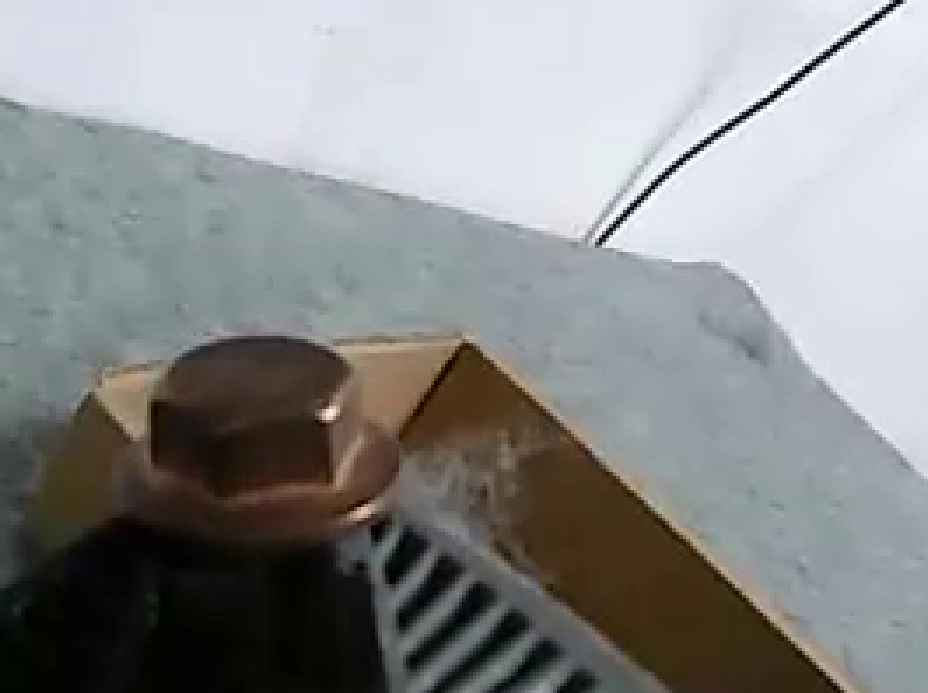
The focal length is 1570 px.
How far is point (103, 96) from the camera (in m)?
0.524
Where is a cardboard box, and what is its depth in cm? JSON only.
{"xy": [632, 568], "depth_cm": 42.2}
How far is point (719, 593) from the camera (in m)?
0.409
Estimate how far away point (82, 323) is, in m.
0.413
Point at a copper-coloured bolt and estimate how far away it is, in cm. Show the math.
Pixel: (264, 453)
Endpoints: (148, 441), (390, 441)
Span in pixels = 390 - 148 = 242 px
True span ~ 1.9 cm
Distance = focal length * true span / span in pixels = 1570 * 1.9 / 242 = 12.3 cm
